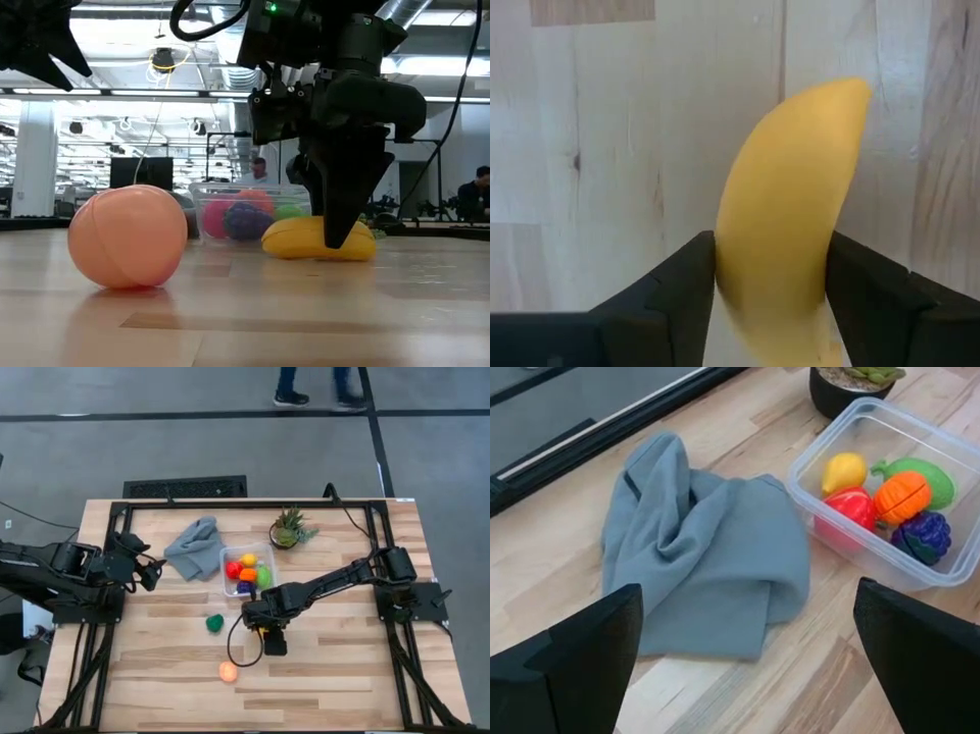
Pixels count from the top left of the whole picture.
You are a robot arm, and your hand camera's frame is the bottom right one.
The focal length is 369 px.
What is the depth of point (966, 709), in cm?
6.4
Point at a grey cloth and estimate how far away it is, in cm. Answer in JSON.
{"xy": [698, 553], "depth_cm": 28.4}
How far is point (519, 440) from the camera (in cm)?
154.4
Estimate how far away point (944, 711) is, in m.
0.070
